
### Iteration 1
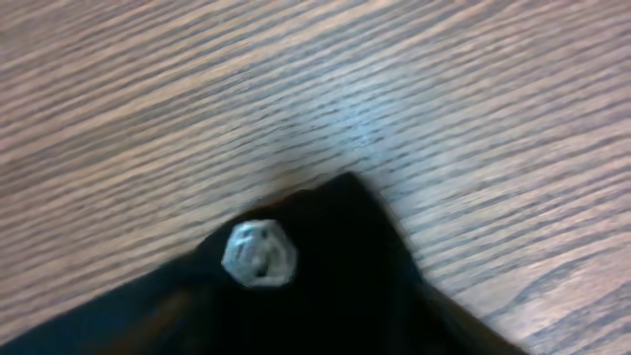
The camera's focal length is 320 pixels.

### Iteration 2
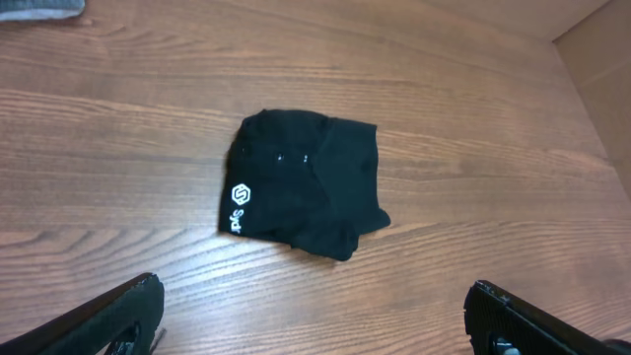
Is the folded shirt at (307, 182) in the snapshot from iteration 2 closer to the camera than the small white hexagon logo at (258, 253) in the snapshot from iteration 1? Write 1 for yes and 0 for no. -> 0
